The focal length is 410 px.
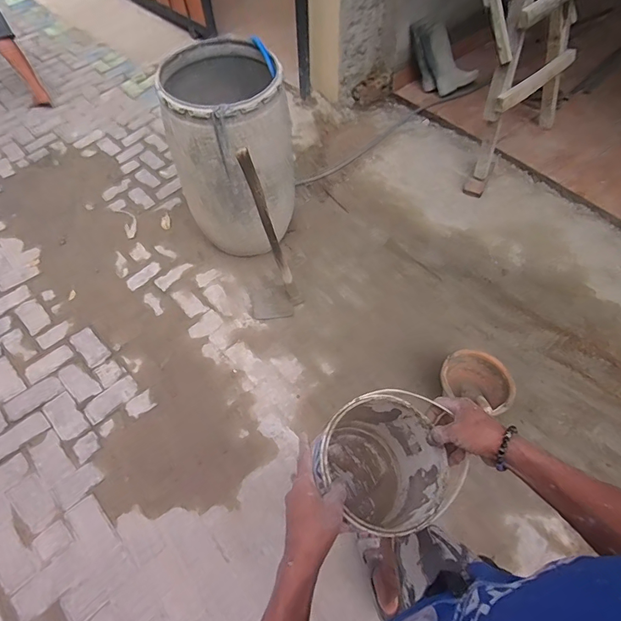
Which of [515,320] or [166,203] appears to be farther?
[166,203]

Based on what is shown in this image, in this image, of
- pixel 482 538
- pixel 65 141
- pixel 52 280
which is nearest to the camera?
pixel 482 538

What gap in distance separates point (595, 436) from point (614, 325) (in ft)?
1.355

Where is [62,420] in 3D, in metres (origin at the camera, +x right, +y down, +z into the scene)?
(-0.872, 0.387, 1.438)

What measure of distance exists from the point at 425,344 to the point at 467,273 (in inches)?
14.21

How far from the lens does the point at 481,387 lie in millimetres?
1396

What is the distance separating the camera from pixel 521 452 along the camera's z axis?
1.602 feet

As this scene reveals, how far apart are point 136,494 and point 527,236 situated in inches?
70.01

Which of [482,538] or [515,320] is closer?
[482,538]

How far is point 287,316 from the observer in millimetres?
1687

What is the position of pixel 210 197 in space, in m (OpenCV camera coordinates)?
(-0.376, -0.423, 1.543)

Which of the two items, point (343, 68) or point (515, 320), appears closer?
point (515, 320)

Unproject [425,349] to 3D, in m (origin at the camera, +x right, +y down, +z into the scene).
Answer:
(0.464, 0.156, 1.630)

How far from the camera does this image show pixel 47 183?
2.092 m

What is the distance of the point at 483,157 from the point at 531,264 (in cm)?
50.9

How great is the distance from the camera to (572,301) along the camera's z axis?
1543 millimetres

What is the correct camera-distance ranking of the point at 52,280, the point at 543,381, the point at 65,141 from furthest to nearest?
the point at 65,141 > the point at 52,280 > the point at 543,381

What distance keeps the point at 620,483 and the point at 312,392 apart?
3.377 ft

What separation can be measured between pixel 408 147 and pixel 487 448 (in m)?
1.769

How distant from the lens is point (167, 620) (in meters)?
1.109

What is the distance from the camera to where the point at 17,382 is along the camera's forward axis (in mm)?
1502

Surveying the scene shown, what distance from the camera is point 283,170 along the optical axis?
157.4 centimetres

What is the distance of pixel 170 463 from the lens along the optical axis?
135.8cm
